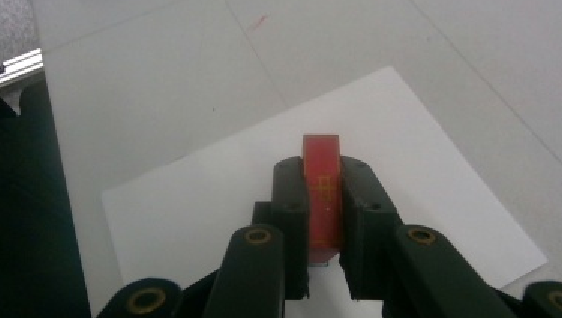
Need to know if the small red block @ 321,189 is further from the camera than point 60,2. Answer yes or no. No.
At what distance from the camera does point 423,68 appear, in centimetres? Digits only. 15.9
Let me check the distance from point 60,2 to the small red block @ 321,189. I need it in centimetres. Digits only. 20.8
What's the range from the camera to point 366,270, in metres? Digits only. 0.074
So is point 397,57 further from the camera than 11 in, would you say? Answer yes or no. No.
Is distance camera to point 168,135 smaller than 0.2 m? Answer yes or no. Yes.
